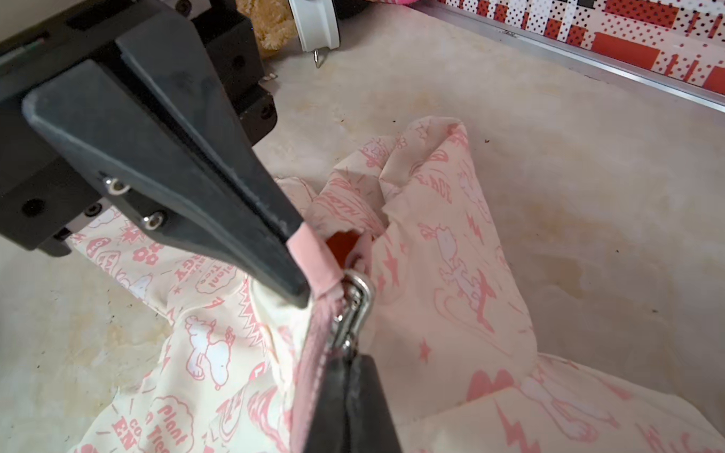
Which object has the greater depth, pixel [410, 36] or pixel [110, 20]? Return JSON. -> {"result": "pixel [410, 36]"}
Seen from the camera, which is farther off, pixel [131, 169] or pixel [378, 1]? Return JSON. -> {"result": "pixel [378, 1]"}
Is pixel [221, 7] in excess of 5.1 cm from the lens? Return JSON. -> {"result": true}
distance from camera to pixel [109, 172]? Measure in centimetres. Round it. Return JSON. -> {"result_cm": 9}
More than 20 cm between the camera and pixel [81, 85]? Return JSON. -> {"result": false}
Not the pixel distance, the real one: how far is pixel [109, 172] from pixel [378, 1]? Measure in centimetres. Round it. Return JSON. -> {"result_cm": 59}
